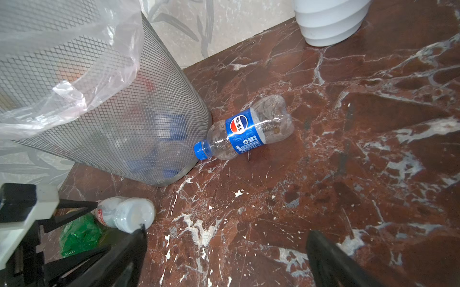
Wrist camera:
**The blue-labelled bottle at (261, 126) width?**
Around 5.2 cm.

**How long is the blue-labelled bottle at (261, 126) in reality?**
Around 15.4 cm.

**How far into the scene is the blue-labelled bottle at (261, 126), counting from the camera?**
Around 21.5 cm.

